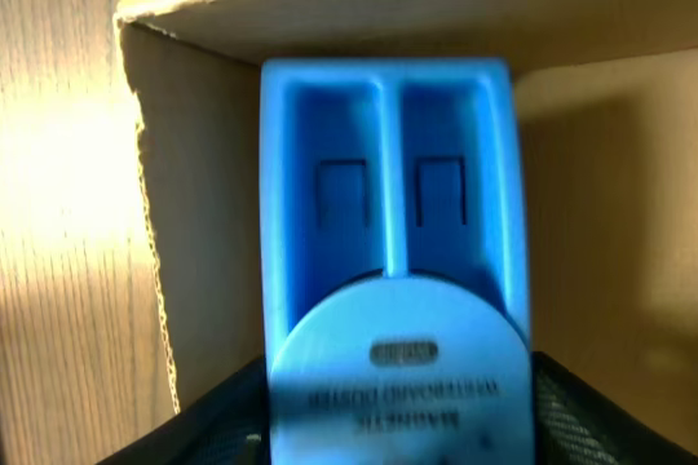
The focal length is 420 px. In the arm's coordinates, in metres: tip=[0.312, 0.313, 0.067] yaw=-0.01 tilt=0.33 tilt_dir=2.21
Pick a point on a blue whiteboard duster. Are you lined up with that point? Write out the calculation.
Blue whiteboard duster: at (396, 297)
Where the gripper would land: (398, 384)
Error right in the picture ≈ 0.002 m
Error up in the picture ≈ 0.024 m
Picture right, in the arm's axes = (cos(yaw), sin(yaw)) = (cos(-0.01), sin(-0.01)) = (1.000, -0.010)
Picture up, in the arm's axes = (-sin(yaw), cos(yaw)) = (0.010, 1.000)
Move = error right · picture right + error up · picture up = 0.002 · (1.000, -0.010) + 0.024 · (0.010, 1.000) = (0.002, 0.024) m
Goal = tip + move = (0.312, 0.313) + (0.002, 0.024) = (0.314, 0.337) m
Distance to move = √(0.002² + 0.024²) = 0.024 m
Lined up (within 0.02 m)? 0.024 ≥ 0.02, so no
